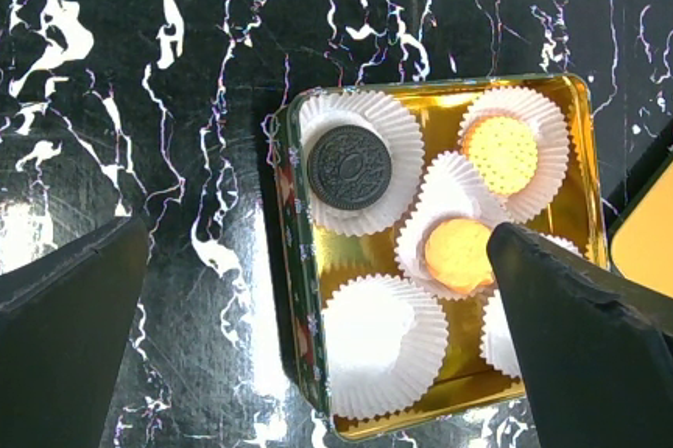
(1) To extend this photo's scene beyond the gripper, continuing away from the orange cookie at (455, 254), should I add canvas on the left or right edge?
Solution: left
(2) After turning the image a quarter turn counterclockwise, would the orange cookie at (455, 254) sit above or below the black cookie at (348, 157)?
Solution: above
